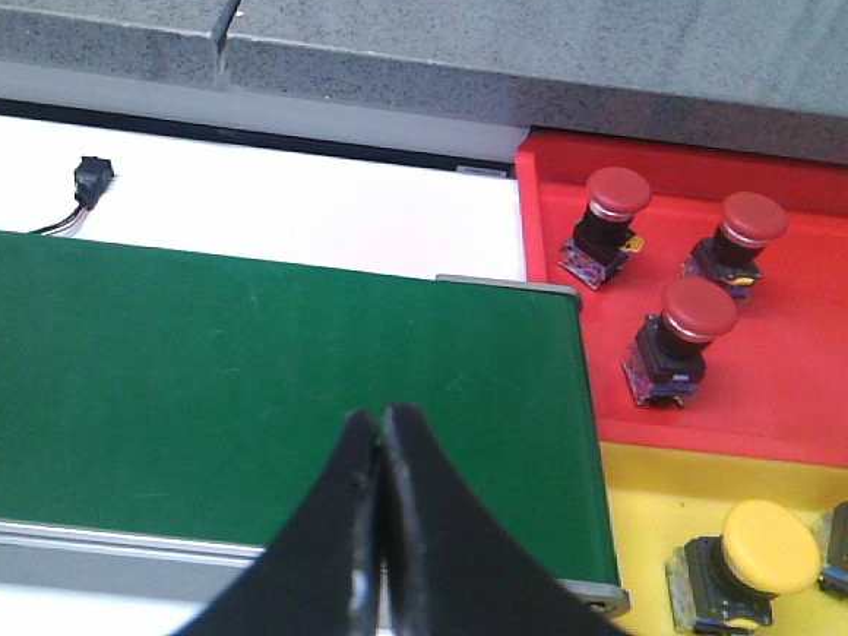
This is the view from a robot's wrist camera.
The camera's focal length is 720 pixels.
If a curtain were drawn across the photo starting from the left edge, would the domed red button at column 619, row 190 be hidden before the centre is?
no
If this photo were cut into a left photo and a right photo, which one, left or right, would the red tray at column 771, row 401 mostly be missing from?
left
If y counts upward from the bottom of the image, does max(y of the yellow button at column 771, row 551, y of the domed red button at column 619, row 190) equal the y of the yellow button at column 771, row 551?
no
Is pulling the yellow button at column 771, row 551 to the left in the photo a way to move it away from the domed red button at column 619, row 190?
no
